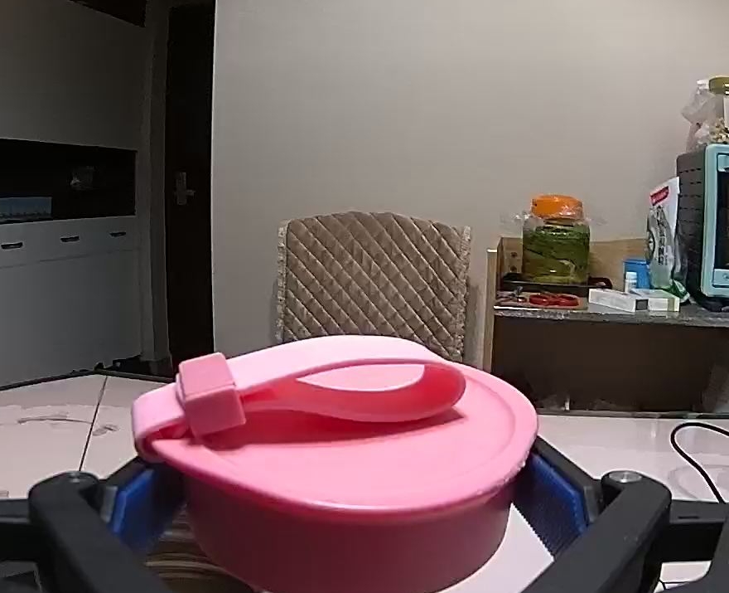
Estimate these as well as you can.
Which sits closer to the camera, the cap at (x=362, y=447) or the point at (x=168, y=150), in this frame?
The cap at (x=362, y=447).

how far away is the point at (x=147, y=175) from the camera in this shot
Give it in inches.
About 121.9 in.

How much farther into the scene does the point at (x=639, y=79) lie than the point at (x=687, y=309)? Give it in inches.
About 8.7 in.

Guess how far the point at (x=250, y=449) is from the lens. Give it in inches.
About 4.5 in.

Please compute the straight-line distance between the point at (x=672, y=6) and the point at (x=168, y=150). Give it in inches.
About 104.3 in.

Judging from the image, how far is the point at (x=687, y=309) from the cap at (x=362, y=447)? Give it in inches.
About 41.5 in.

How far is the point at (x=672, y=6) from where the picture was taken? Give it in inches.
About 46.3 in.

